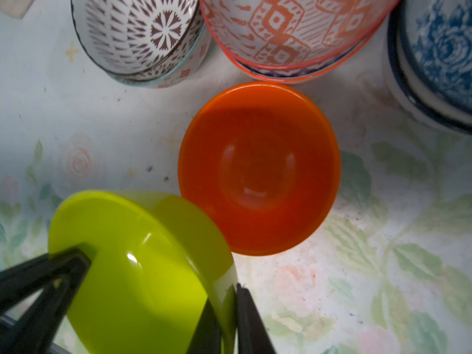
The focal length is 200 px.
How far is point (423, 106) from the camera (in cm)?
10.3
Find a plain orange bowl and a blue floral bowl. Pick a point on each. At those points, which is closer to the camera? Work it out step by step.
Plain orange bowl: at (259, 162), depth ≈ 17.6 cm
Blue floral bowl: at (452, 32), depth ≈ 12.8 cm
Comparison: 12.8 < 17.6
Closer: blue floral bowl
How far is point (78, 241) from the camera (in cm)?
11.6
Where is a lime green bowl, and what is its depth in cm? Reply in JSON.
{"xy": [127, 323], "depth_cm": 12.7}
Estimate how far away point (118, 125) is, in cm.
24.1
